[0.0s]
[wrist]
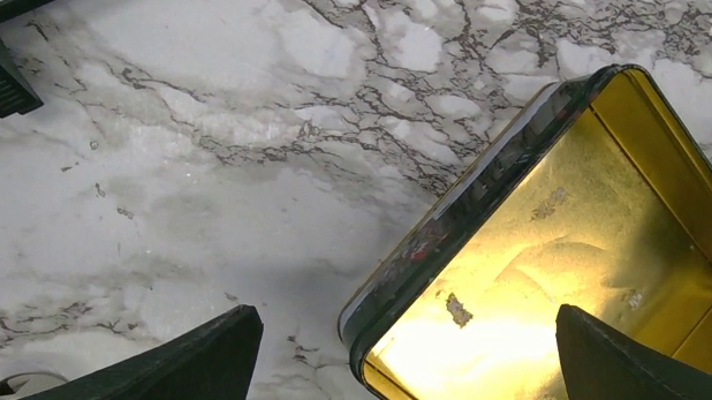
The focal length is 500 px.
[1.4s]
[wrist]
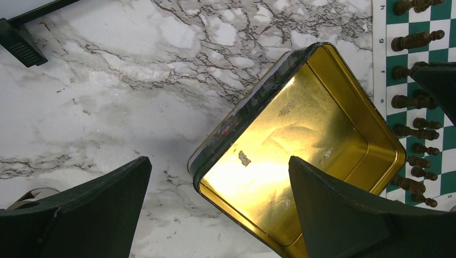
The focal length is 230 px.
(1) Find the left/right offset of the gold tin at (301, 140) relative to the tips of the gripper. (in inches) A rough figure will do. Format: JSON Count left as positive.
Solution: {"left_in": -4}
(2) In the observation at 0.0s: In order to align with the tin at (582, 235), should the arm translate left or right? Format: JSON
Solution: {"estimate": "right"}
